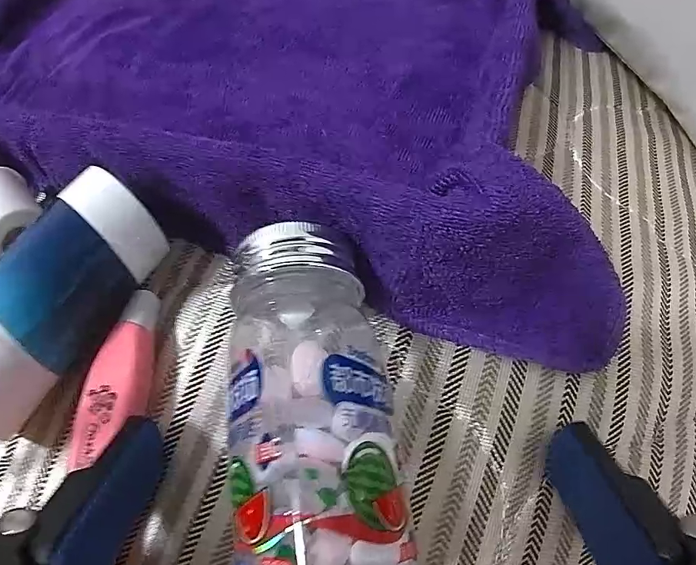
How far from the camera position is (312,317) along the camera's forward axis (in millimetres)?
95

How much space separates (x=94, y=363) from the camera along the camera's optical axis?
109 millimetres

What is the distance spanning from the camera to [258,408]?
8.3cm

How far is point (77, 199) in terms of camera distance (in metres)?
0.107

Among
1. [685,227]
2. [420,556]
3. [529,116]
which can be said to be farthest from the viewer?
[529,116]

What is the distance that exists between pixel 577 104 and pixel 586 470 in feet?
0.522

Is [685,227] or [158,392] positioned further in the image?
[685,227]

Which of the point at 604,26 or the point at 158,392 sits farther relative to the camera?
the point at 604,26

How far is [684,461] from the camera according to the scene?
102mm

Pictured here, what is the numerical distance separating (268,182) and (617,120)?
0.521ft

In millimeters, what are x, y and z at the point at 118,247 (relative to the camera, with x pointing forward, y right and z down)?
(110, -58, -9)

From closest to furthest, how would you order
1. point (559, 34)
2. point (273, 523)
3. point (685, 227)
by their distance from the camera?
point (273, 523)
point (685, 227)
point (559, 34)

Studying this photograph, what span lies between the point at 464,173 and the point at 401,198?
16 millimetres

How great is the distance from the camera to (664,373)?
0.116 metres

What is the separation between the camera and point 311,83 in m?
0.173

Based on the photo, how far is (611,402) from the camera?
0.112m

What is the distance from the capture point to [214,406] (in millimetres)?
115

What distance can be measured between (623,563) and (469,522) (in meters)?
0.042

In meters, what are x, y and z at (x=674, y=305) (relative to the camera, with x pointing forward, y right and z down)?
(0.128, 0.106, 0.007)

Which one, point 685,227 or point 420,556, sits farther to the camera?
point 685,227

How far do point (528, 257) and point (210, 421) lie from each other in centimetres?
8.7

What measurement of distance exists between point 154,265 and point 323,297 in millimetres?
55

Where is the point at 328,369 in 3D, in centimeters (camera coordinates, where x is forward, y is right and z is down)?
(8.8, -0.4, 1.6)
